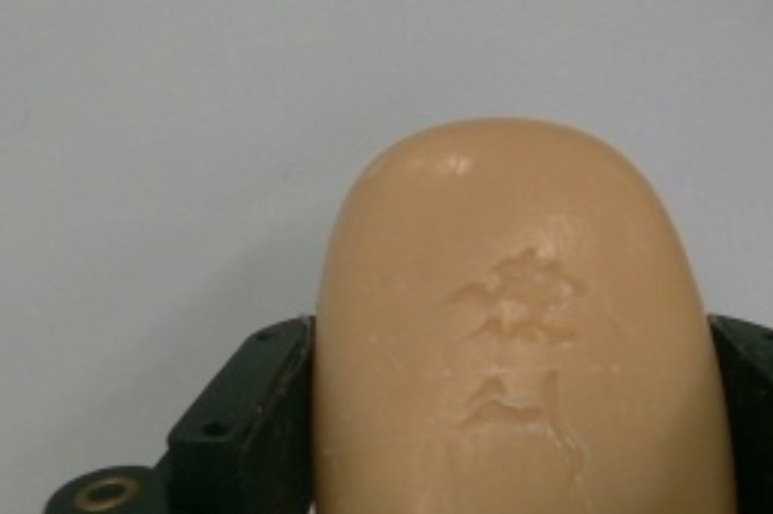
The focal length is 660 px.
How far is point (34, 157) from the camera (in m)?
0.186
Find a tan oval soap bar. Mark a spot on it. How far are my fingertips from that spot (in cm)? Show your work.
Where the fingertips would meet: at (498, 368), depth ≈ 11.4 cm
Tan oval soap bar: at (524, 476), depth ≈ 7.3 cm
Forward = object depth - fingertip depth = 7.3 - 11.4 = -4.1 cm
Right of the fingertips ≈ 0.0 cm
Down from the fingertips ≈ 1.0 cm
Total distance = sqrt(forward^2 + right^2 + down^2) = sqrt((-4.1)^2 + 0.0^2 + 1.0^2) = 4.2 cm
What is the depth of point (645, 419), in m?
0.078
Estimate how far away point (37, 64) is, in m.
0.202
